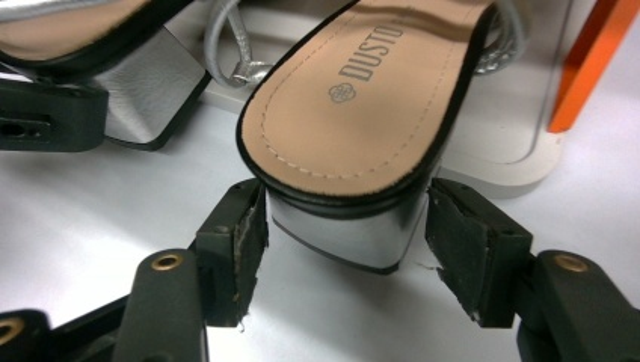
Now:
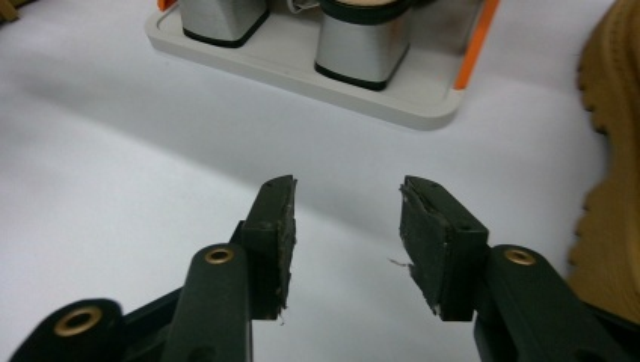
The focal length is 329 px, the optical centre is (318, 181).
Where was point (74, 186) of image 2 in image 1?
[16, 294]
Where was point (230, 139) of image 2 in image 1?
hidden
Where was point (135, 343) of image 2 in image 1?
on the gripper
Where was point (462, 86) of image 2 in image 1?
[564, 126]
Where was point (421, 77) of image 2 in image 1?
[492, 110]
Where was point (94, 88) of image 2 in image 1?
hidden
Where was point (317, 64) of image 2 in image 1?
hidden
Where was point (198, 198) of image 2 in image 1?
hidden
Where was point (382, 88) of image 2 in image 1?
hidden
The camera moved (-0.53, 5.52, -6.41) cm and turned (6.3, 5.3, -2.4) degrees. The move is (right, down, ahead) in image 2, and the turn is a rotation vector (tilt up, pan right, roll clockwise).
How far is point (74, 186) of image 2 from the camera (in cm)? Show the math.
In image 1: (16, 294)
Lens distortion: small
Without the rotation = (16, 294) rotated by (-6.3, -5.3, 2.4) degrees = (-68, 335)
Disparity in y = 335 - 186 = 149 px
Pixels from centre = 335 - 181 = 154 px
Depth = (focal length × move down - pixels from centre × move ahead) / disparity = (329 × 5.52 - 154 × (-6.41)) / 149 = (1816.08 - (-987.14)) / 149 = 2803.22 / 149 = 18.8 cm
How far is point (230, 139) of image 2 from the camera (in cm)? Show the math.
In image 1: hidden, so can't triangulate
Estimated depth ≈ 20.0 cm
